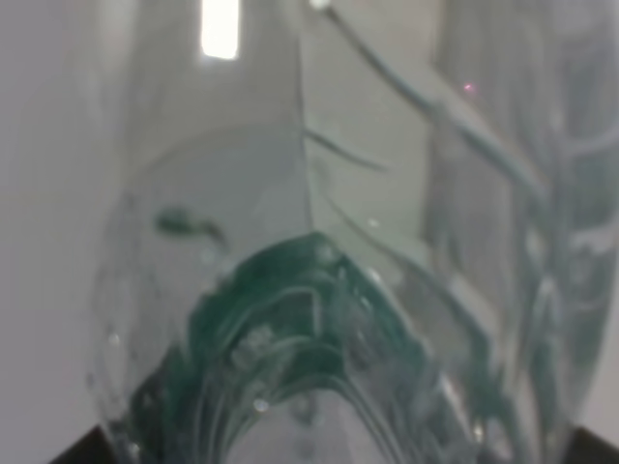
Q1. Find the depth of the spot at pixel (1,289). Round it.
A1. Looks like 8 inches.

